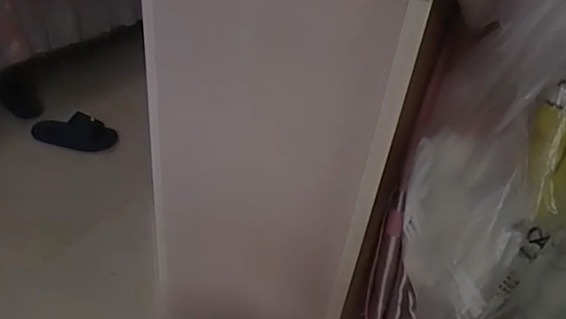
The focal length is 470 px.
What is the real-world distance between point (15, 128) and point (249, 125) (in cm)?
114.4

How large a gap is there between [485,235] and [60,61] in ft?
4.723

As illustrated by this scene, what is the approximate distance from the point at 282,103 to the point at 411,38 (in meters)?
0.211

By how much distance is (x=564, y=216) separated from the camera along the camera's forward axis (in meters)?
0.370

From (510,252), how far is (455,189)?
6.5 cm

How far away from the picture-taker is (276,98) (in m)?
0.579

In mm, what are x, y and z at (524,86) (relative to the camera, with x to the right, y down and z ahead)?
(188, -56, 367)

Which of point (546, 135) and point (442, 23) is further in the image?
point (442, 23)

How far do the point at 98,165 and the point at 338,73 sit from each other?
1.019 meters

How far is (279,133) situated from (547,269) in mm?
346

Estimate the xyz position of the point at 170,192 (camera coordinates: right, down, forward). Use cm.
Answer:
(-18.0, 5.2, 75.3)

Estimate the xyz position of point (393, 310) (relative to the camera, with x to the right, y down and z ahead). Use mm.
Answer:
(152, 207, 649)

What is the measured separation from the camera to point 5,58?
145.9 cm

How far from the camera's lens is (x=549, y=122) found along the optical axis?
1.207 feet

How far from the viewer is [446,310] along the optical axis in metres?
0.375

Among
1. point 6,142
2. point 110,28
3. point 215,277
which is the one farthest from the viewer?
point 110,28

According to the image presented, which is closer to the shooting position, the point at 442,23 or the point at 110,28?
the point at 442,23

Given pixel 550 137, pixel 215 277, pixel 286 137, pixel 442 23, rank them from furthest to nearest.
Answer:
pixel 215 277
pixel 286 137
pixel 442 23
pixel 550 137

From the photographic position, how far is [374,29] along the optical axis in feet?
1.454

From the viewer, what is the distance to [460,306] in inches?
14.68

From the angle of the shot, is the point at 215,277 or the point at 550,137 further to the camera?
the point at 215,277

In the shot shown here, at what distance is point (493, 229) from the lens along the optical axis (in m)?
0.362

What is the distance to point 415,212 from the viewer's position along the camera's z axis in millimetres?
438
